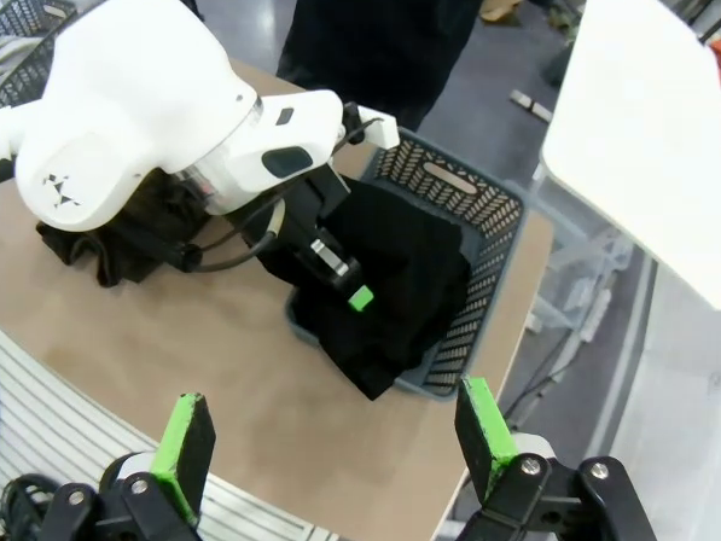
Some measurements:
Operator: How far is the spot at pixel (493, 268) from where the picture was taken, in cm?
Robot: 57.1cm
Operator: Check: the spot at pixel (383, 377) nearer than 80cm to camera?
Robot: yes
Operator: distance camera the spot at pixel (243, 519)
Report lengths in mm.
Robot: 626mm
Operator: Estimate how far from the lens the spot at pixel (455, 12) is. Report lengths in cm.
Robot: 62.6cm
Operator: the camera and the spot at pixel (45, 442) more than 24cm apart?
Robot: yes
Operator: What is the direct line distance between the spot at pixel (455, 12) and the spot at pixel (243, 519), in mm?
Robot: 906mm
